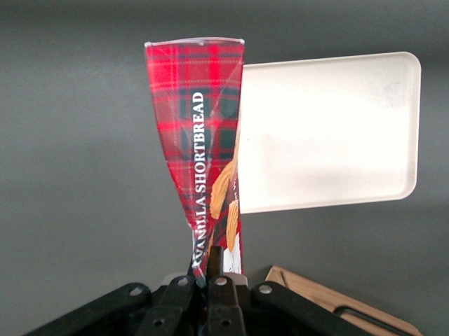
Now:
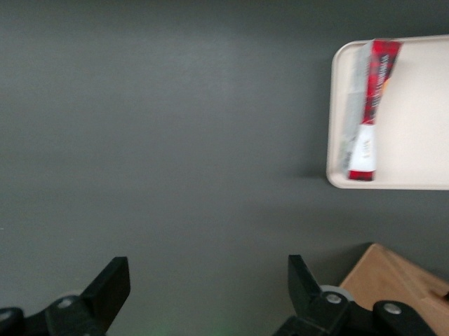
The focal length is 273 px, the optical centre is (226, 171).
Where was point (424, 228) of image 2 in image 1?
[316, 245]
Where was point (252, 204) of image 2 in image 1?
[143, 240]
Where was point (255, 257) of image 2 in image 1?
hidden
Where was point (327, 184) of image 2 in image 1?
hidden
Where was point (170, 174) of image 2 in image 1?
[47, 217]
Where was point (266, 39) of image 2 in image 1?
[134, 67]
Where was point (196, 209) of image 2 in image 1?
[82, 252]
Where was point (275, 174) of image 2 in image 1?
[162, 206]
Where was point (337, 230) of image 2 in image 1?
hidden
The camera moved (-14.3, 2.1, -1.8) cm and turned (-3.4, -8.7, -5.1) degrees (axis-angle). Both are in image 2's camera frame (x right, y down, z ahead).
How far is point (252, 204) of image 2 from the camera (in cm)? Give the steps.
Same point in image 1: (143, 240)
Lens distortion: small
Without the rotation = (143, 240) rotated by (3.4, 8.7, 5.1) degrees = (183, 215)
Disparity in x = 183 - 252 = -69 px
Pixels from centre = 183 - 226 = -43 px
Depth = (focal length * move right - pixels from centre * move ahead) / disparity = (273 * (-14.3) - (-43) * (-1.8)) / (-69) = (-3903.9 - 77.4) / (-69) = -3981.3 / (-69) = 57.7 cm
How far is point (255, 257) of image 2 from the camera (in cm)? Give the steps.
Same point in image 1: hidden, so can't triangulate
Depth ≈ 60.0 cm
